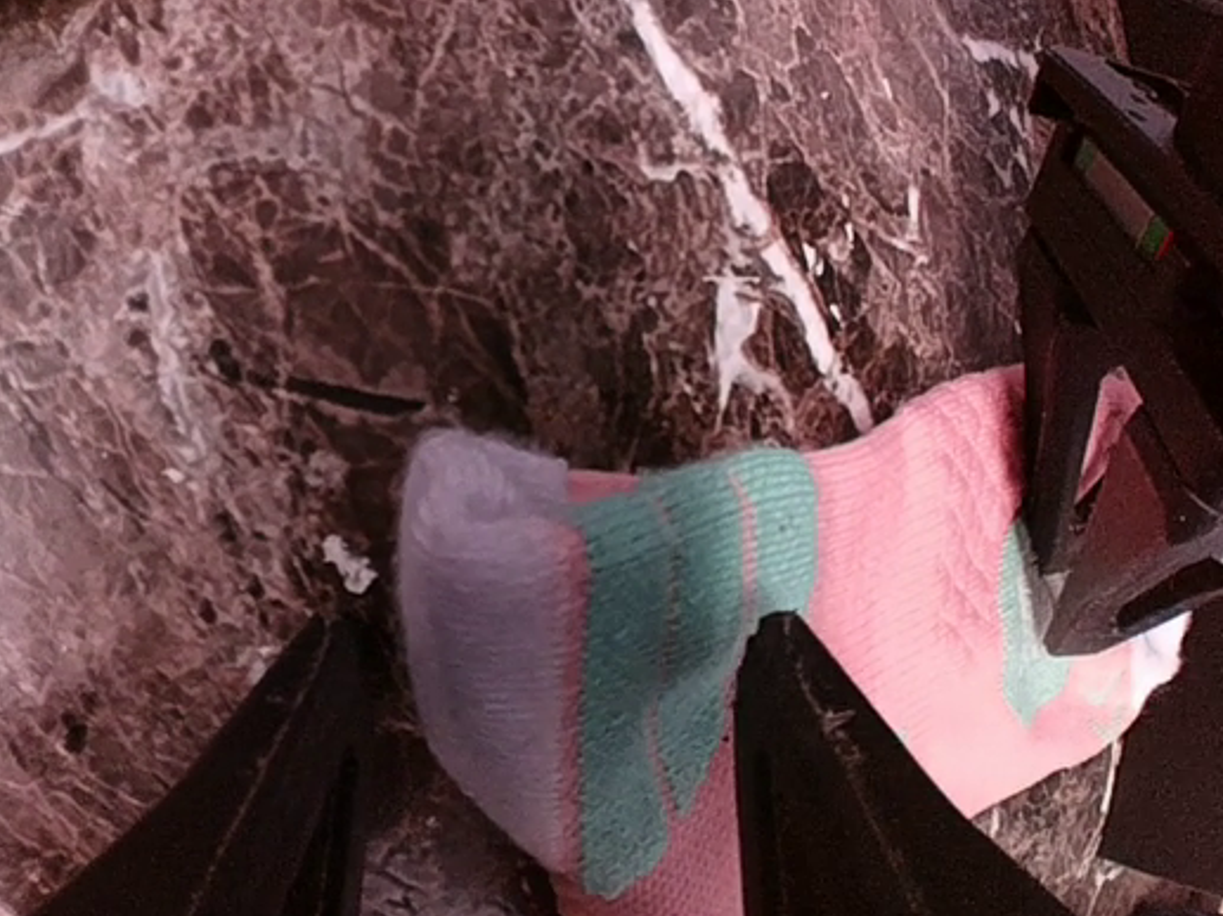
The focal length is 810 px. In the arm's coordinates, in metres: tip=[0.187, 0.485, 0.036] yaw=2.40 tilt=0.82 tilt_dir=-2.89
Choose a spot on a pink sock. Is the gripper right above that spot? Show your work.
Pink sock: at (580, 611)
Going straight down, the gripper lands at: (555, 655)
Error right in the picture ≈ 0.002 m
Error up in the picture ≈ 0.006 m
Picture right, in the arm's axes = (cos(yaw), sin(yaw)) = (cos(2.40), sin(2.40)) = (-0.737, 0.675)
Picture up, in the arm's axes = (-sin(yaw), cos(yaw)) = (-0.675, -0.737)
Move = error right · picture right + error up · picture up = 0.002 · (-0.737, 0.675) + 0.006 · (-0.675, -0.737) = (-0.006, -0.003) m
Goal = tip + move = (0.187, 0.485) + (-0.006, -0.003) = (0.181, 0.482) m
Length of the move = √((-0.006)² + (-0.003)²) = 0.007 m
Lined up (within 0.02 m)? 0.007 < 0.02, so yes
